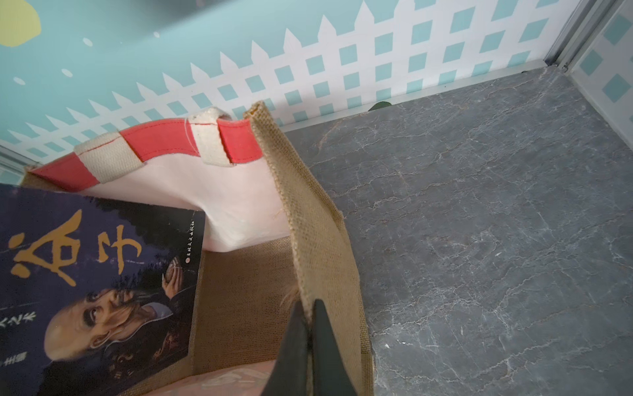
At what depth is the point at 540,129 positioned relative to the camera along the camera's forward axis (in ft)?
1.092

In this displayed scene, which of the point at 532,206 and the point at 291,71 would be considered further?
the point at 291,71

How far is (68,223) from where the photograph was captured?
16.3 centimetres

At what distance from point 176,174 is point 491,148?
16.72 inches

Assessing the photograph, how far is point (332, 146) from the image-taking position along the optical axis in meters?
0.423

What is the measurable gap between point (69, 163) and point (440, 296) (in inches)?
15.49

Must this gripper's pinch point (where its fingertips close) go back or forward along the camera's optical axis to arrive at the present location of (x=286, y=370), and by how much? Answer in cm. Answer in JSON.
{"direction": "back", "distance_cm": 3.1}

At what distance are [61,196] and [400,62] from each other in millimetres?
476

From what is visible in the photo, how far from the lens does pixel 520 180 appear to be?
30.9 cm

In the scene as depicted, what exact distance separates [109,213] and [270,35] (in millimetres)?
327

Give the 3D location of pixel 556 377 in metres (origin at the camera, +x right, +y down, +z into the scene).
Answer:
(0.244, 0.172, 0.221)

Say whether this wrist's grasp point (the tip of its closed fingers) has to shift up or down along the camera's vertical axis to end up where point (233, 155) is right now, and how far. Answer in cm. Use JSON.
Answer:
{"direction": "up", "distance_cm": 7.8}

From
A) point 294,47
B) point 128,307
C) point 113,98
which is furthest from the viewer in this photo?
point 113,98

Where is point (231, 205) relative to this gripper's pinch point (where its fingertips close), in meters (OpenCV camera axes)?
(-0.084, -0.038, 0.137)

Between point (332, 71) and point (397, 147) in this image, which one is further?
point (332, 71)

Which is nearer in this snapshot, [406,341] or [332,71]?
[406,341]

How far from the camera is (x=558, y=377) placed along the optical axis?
0.221 m

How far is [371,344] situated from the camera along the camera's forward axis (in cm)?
27.2

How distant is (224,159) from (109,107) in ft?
1.552

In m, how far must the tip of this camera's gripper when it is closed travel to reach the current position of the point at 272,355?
0.201

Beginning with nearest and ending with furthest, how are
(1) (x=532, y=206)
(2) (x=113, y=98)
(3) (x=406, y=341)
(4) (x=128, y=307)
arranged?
1. (4) (x=128, y=307)
2. (3) (x=406, y=341)
3. (1) (x=532, y=206)
4. (2) (x=113, y=98)

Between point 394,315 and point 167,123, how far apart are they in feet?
1.008

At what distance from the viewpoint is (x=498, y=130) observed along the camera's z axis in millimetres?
349

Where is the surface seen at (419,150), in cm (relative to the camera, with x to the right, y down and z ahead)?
(18.0, -6.4, 37.1)

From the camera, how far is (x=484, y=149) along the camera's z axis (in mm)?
343

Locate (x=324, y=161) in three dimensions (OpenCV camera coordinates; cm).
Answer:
(2.5, -5.3, 41.3)

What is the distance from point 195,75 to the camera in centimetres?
41.2
